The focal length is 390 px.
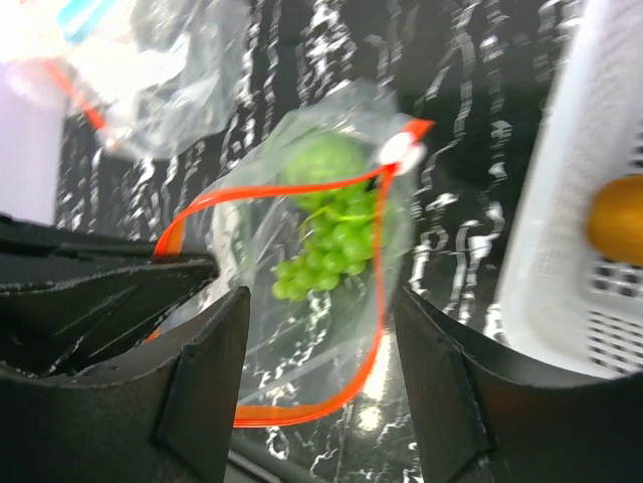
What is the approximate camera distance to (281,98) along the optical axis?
42.1 cm

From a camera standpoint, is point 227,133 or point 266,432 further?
point 227,133

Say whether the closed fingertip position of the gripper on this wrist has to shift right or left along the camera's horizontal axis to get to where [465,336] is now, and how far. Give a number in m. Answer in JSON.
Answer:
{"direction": "right", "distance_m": 0.036}

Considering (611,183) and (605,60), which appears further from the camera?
(611,183)

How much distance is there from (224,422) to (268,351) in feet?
1.055

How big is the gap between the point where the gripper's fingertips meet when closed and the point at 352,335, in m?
0.237

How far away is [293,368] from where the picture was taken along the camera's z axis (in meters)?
0.408

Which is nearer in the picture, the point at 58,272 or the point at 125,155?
the point at 58,272

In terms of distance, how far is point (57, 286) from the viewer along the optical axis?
0.456 feet

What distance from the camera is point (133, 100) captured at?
48.6cm

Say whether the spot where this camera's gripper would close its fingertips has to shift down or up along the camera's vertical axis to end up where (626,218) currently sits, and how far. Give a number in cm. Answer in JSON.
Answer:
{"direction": "up", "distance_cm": 3.5}

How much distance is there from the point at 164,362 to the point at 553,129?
212mm

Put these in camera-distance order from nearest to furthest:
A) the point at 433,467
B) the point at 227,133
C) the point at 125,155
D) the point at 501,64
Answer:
the point at 433,467, the point at 501,64, the point at 227,133, the point at 125,155

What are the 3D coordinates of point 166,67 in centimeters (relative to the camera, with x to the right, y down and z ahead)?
(-19.4, -21.7, 47.6)

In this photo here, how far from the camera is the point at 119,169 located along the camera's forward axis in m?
0.567

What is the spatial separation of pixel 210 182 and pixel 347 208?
0.673ft

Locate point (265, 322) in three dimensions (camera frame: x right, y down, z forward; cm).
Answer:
(-6.5, 8.3, 42.7)

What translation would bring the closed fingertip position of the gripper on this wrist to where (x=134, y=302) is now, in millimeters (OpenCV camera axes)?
(-81, 5, 20)

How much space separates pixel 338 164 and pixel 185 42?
10.43 inches

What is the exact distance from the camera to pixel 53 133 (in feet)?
2.169

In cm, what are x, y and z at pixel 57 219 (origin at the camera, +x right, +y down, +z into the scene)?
(-44.9, -4.3, 65.3)

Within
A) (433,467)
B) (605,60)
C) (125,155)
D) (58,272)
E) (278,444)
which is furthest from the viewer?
(125,155)

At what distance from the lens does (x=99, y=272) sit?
151mm

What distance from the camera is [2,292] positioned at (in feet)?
0.410

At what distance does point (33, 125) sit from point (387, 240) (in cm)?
64.5

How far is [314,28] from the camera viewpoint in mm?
402

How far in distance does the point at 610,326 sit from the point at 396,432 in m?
0.195
